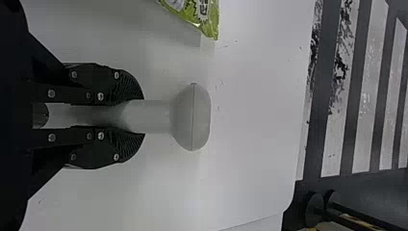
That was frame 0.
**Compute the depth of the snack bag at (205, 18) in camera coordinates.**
Around 0.24 meters

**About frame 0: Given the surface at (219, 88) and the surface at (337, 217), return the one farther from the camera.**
The surface at (337, 217)

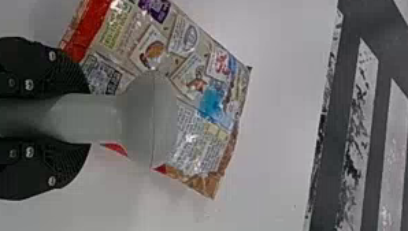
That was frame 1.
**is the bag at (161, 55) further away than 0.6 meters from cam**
No

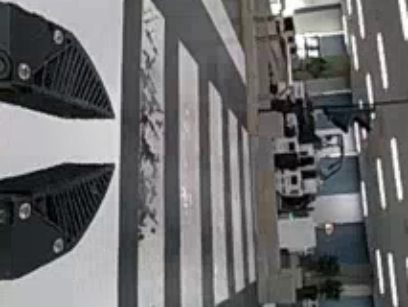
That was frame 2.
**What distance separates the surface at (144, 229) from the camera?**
Around 2.56 meters

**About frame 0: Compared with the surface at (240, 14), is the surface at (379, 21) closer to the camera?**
No

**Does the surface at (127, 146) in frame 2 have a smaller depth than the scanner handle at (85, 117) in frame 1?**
No

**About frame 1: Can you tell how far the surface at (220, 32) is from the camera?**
Around 0.40 meters

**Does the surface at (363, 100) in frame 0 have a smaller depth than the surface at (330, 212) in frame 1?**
No

